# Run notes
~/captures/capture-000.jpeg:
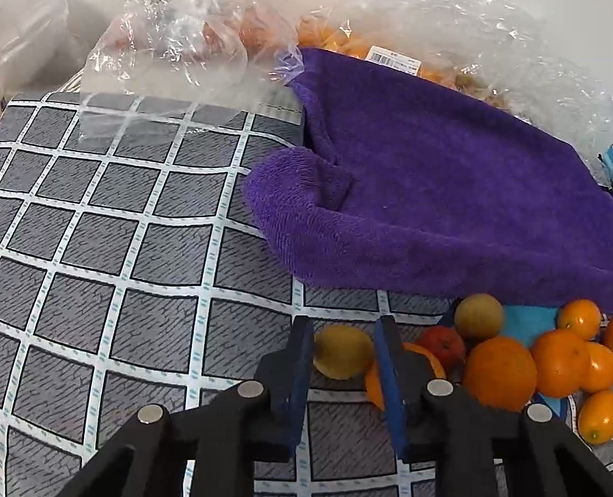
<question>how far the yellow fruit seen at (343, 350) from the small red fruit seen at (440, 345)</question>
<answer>4.5 centimetres</answer>
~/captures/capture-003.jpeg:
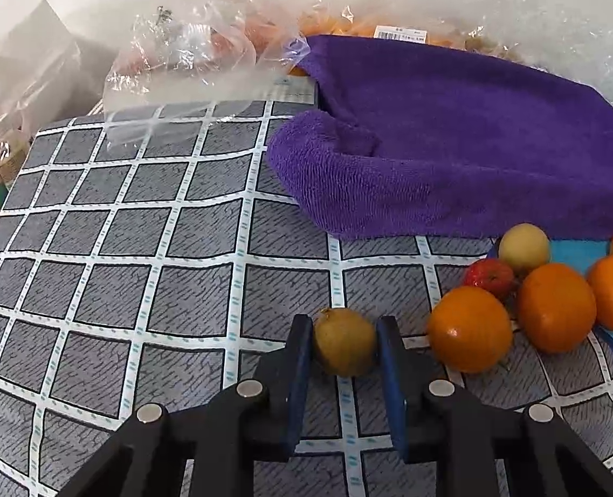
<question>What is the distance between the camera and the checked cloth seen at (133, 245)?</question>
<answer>15.4 centimetres</answer>
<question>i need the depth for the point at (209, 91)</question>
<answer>23.0 centimetres</answer>
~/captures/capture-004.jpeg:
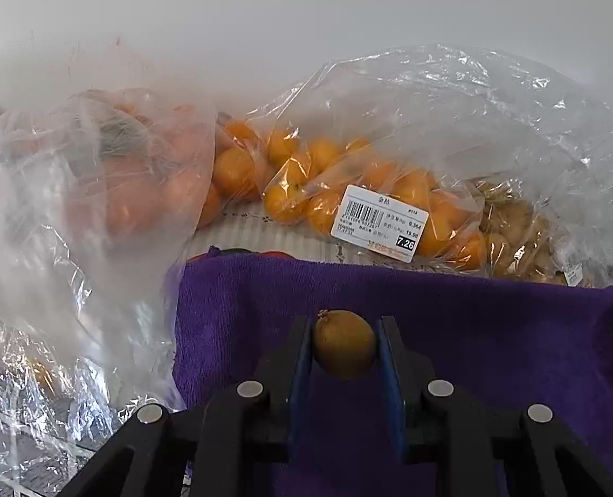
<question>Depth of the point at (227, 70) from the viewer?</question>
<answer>23.8 centimetres</answer>
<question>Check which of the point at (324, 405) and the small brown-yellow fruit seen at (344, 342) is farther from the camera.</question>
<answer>the point at (324, 405)</answer>
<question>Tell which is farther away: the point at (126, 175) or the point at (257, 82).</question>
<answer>the point at (257, 82)</answer>
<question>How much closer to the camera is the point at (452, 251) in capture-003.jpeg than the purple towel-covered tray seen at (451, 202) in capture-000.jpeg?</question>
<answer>6.4 centimetres</answer>
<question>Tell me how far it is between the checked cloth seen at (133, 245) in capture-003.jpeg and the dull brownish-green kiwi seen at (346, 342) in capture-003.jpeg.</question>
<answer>11.7 centimetres</answer>
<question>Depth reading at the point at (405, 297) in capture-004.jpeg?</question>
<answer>17.5 centimetres</answer>
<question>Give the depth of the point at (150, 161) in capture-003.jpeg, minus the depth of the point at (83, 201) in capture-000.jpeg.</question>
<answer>4.0 centimetres</answer>
